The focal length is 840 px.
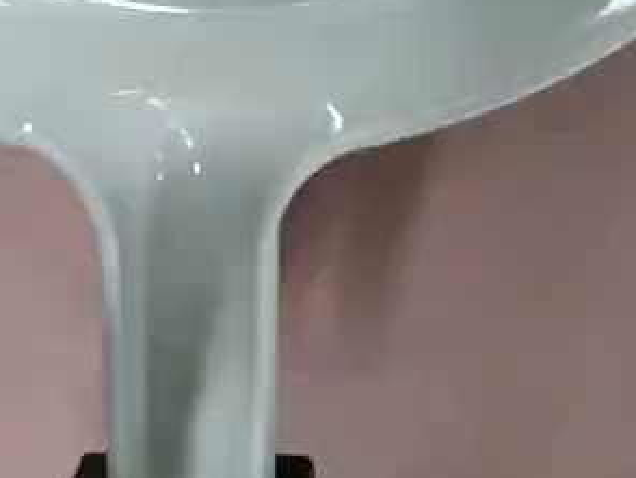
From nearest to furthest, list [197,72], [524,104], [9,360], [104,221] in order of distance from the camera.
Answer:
[104,221]
[197,72]
[524,104]
[9,360]

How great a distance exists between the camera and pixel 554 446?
0.795 ft

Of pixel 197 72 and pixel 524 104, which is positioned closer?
pixel 197 72

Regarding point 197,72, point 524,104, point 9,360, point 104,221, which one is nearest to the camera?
point 104,221

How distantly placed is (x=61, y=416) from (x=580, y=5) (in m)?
0.175

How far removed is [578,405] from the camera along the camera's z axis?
0.776 feet

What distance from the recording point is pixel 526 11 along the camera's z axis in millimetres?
153

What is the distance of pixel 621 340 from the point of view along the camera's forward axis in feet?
0.750

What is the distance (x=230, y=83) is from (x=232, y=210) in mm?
27

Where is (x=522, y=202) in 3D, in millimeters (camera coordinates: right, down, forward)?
(50, -9, 213)

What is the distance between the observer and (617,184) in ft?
0.692

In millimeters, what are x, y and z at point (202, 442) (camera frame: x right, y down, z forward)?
(-20, 34, 141)

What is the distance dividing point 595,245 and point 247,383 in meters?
0.113

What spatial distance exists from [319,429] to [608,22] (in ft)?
0.463

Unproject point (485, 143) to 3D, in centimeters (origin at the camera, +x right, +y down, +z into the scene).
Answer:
(4.0, -2.3, 20.7)

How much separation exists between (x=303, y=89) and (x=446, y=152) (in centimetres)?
6.4

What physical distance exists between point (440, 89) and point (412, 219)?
0.071m

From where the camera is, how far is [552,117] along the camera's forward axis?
20.4 cm

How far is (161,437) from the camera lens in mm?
139

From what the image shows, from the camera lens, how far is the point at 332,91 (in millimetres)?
152

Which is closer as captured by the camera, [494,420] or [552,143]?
[552,143]

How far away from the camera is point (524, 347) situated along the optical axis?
9.03 inches

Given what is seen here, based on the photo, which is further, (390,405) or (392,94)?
(390,405)
